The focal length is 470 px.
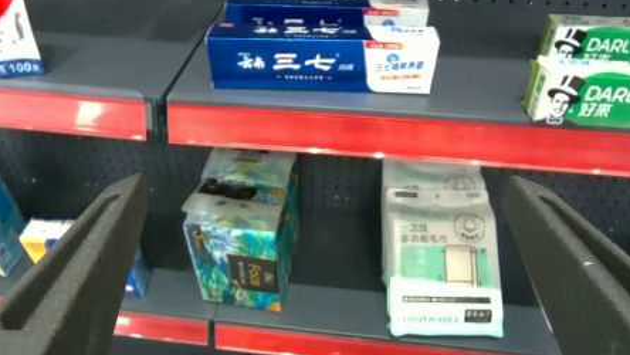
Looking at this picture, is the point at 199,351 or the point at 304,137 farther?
the point at 199,351

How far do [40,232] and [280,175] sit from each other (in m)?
0.369

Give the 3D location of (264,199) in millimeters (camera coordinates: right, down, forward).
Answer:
(-71, 33, 662)

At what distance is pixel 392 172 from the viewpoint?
81.8 centimetres

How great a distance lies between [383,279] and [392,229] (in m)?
0.092

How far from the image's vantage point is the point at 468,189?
2.617 ft

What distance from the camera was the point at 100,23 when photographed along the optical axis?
0.618 m

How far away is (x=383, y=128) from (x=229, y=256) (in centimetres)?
31.7

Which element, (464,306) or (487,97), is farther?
(464,306)

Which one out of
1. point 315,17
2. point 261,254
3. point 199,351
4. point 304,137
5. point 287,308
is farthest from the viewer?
point 199,351

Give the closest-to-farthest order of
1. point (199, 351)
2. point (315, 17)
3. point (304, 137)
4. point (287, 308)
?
1. point (304, 137)
2. point (315, 17)
3. point (287, 308)
4. point (199, 351)

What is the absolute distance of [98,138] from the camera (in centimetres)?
87.6

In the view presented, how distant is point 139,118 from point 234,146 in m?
0.104

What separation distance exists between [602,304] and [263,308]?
68.0cm

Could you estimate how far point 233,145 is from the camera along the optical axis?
18.65 inches

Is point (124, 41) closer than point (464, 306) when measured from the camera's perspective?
Yes

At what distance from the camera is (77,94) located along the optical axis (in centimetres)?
47.8

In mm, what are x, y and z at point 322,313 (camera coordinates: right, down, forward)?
(14, 219, 732)

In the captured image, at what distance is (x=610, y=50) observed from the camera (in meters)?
0.522

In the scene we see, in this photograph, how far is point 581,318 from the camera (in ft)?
0.313

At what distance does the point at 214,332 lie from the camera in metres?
0.709

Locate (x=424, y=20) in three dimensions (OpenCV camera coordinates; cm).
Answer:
(12.2, -17.2, 53.0)

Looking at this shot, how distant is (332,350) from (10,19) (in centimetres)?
59.2
